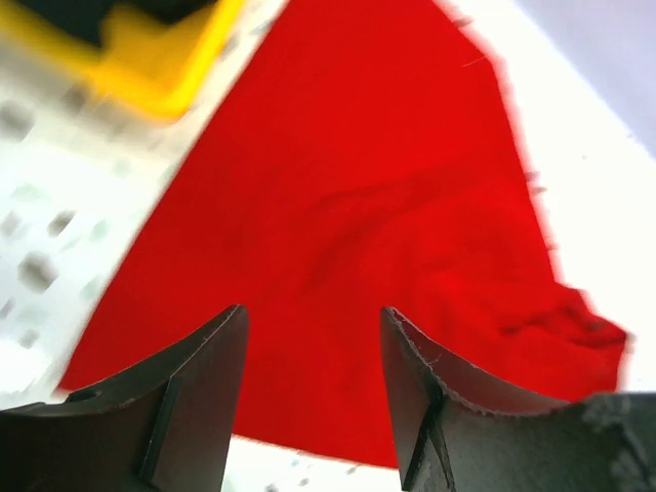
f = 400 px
Q: Robot gripper question: is the yellow bin at column 151, row 66 more than 40 cm from the fingertips in a straight line?
A: No
Q: Pick the red cloth at column 352, row 185 as your reference: is the yellow bin at column 151, row 66 to the left or to the right in the frame?
A: Left
Q: Can you tell me whether moving the gripper 10 cm forward would bring its fingertips beyond the red cloth at column 352, row 185?
A: No
Q: Picture-wise, does getting the yellow bin at column 151, row 66 to the red cloth at column 352, row 185 require moving it down or up?
A: Down
